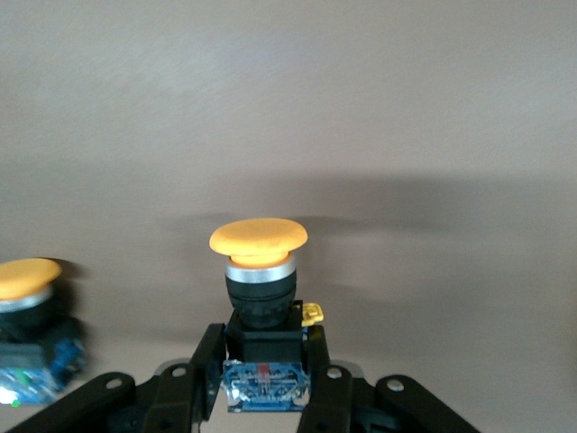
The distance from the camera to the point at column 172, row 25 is 0.18 metres.
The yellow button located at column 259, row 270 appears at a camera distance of 0.13 metres.
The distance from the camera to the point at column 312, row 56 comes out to 0.18 metres.
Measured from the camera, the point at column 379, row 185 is 0.19 metres away.
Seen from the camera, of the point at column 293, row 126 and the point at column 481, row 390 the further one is the point at column 481, row 390.
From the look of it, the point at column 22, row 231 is 0.21 metres from the camera.
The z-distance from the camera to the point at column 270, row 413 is 0.22 metres.
